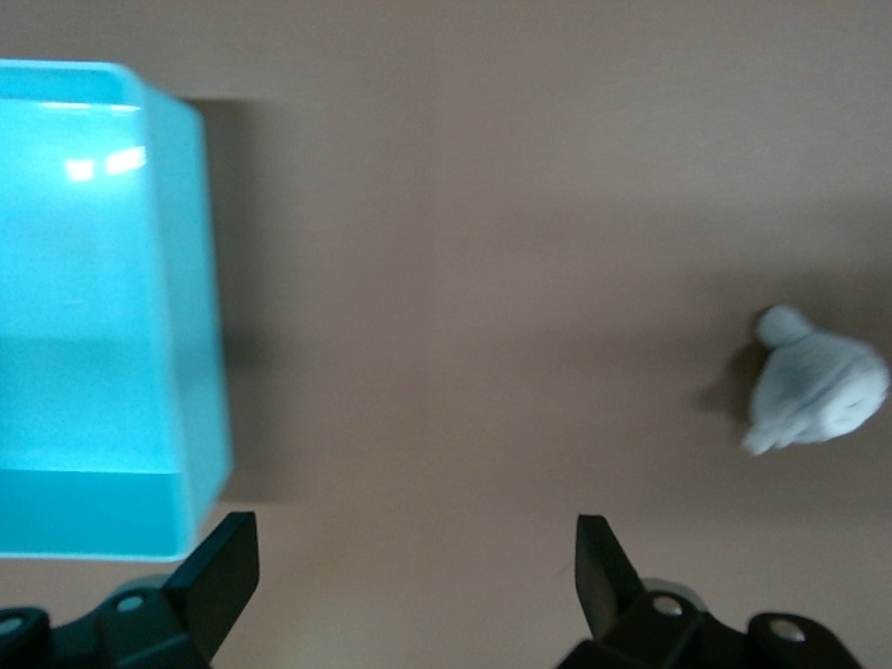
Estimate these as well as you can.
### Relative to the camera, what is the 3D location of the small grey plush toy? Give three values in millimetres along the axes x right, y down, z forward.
269, 31, 387

